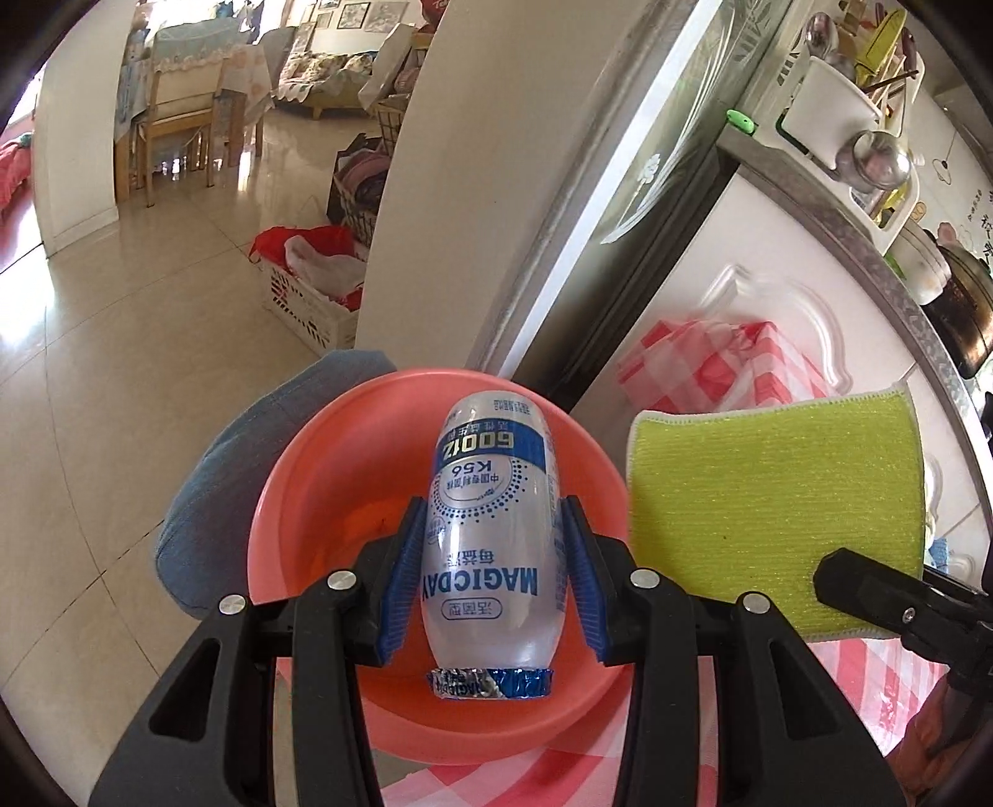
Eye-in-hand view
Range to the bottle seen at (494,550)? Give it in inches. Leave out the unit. 3.5
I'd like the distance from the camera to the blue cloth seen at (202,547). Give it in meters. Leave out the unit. 0.156
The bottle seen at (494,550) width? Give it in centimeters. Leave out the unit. 3.8
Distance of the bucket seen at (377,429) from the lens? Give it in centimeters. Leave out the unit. 23.0
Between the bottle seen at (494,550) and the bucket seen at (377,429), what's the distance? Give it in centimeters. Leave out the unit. 16.1
